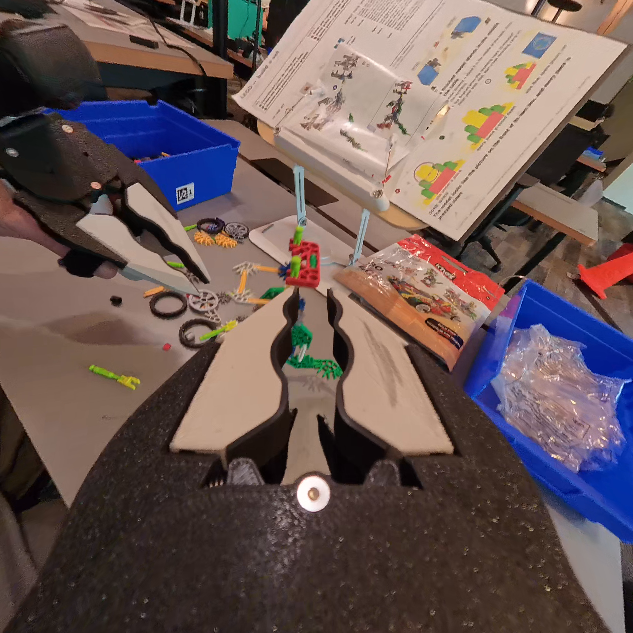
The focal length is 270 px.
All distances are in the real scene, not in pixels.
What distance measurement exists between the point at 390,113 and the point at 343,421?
1.444ft

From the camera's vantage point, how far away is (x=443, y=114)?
36.0 cm

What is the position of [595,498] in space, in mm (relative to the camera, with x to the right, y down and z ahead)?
(293, 191, 283)

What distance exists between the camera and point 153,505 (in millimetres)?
52

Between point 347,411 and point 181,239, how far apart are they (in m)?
0.249

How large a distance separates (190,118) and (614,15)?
6386 mm

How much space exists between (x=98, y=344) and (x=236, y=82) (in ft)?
14.871

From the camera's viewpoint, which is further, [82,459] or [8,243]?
[8,243]

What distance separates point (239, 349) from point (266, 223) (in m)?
0.518

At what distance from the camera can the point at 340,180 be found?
37.6cm

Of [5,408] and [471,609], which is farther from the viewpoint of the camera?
[5,408]

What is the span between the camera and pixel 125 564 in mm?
42

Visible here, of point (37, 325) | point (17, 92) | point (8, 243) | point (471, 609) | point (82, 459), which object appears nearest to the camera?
point (471, 609)

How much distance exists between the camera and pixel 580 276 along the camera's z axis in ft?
8.399

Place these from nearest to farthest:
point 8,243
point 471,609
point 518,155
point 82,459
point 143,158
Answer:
point 471,609 → point 82,459 → point 518,155 → point 8,243 → point 143,158

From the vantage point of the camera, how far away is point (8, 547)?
246 millimetres

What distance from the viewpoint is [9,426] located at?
13.17 inches

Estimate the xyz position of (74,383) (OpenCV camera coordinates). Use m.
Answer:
(-0.244, 0.068, 0.275)

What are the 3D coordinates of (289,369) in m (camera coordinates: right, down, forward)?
(-0.034, 0.069, 0.353)

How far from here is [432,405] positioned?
0.073 metres

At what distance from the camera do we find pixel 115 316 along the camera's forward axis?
13.25 inches

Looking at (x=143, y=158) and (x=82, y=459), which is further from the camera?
(x=143, y=158)

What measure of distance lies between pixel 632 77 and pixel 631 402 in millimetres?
7288
